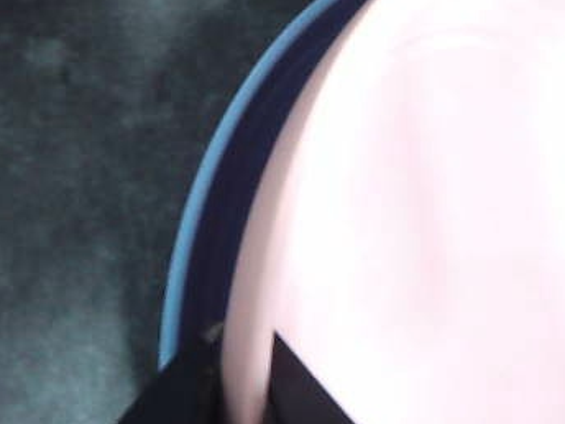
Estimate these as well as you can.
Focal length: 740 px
Operator: What's the spatial distance between the spot at pixel 459,339 and the spot at pixel 196,22 (cm)?
Robot: 10.1 cm.
Operator: What distance separates the spot at pixel 496,222 from the spot at pixel 503,367 (cm)?
Robot: 3.8 cm.
Operator: How far from the spot at pixel 298,403 is the spot at pixel 488,36 (cm)?
Robot: 13.3 cm.
